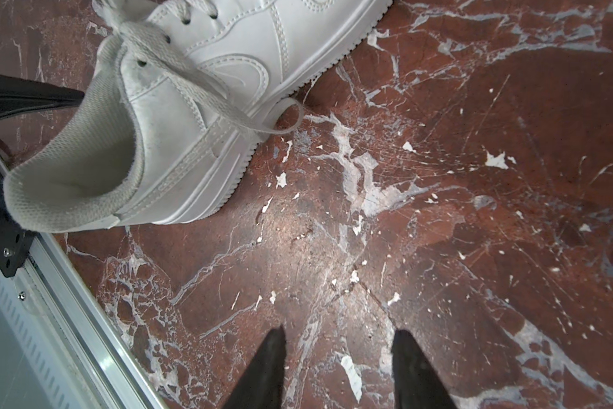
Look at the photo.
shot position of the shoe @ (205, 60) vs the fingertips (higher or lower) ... higher
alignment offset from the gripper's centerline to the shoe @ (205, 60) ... 6.5 cm left and 5.9 cm up
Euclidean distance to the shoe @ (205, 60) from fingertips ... 13.7 cm
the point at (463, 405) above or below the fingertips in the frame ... below
